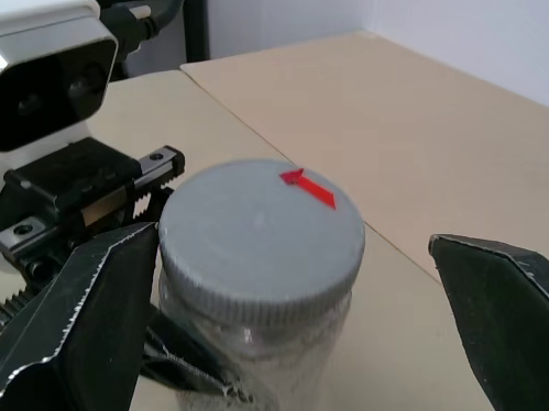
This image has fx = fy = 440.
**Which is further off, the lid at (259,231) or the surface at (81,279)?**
lid at (259,231)

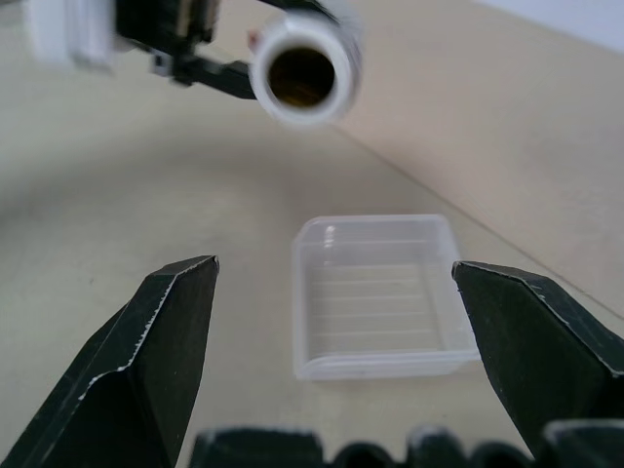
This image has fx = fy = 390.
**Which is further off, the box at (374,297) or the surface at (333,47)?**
box at (374,297)

